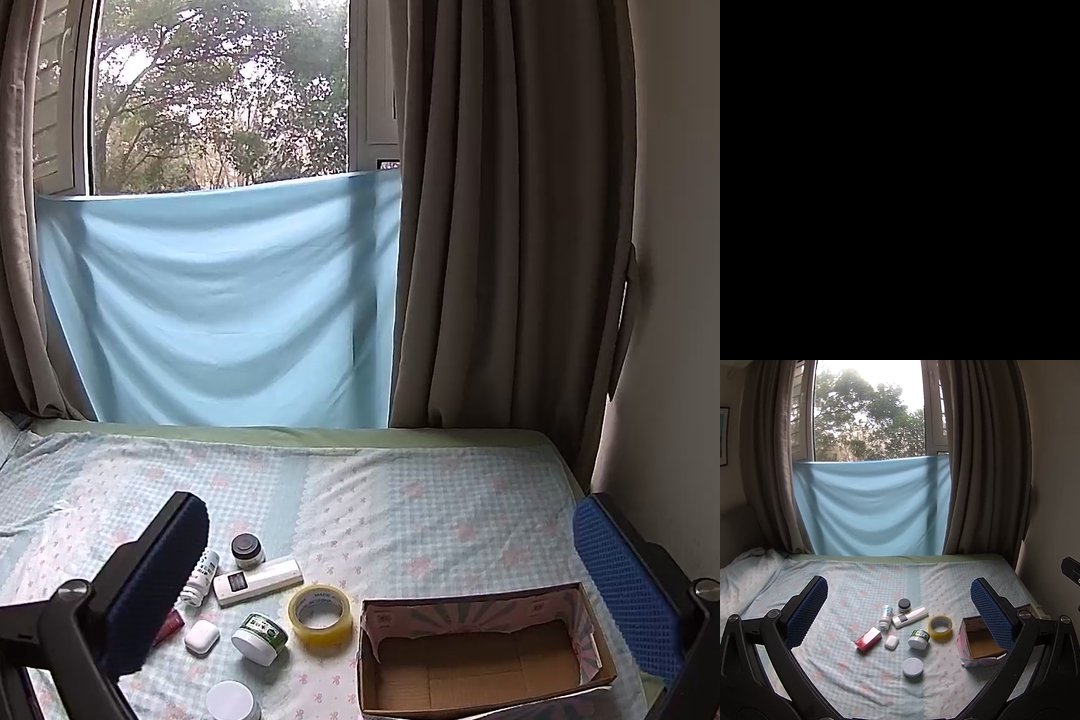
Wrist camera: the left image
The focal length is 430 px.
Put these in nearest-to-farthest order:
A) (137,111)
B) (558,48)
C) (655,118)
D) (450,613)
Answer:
1. (450,613)
2. (655,118)
3. (558,48)
4. (137,111)

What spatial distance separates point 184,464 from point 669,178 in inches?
49.41

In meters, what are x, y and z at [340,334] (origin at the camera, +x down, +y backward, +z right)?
(-0.074, -1.235, -0.056)

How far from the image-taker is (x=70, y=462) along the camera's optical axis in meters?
0.942

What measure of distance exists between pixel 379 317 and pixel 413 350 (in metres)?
0.216

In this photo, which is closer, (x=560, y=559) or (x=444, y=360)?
(x=560, y=559)

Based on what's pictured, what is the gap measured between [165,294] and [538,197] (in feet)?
3.471

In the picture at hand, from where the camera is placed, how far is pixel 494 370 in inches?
41.09

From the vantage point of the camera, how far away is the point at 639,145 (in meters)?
0.739

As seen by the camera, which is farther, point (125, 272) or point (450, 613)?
point (125, 272)

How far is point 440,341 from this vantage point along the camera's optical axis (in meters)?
1.007

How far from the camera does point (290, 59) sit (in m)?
0.975

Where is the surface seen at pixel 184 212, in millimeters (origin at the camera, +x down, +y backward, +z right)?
(-425, -1122, -509)

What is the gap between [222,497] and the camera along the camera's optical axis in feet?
2.829

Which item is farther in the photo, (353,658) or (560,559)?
(560,559)

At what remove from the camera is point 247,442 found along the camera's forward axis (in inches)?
40.41

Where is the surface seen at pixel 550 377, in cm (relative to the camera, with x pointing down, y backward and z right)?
(4.3, -104.6, 49.1)

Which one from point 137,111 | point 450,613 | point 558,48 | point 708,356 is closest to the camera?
point 450,613

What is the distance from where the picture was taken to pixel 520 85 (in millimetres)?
762

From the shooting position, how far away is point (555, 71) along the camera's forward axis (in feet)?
2.414

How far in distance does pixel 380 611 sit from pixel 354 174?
0.993 m

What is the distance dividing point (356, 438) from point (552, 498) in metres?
0.480

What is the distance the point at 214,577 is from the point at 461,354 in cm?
73.0
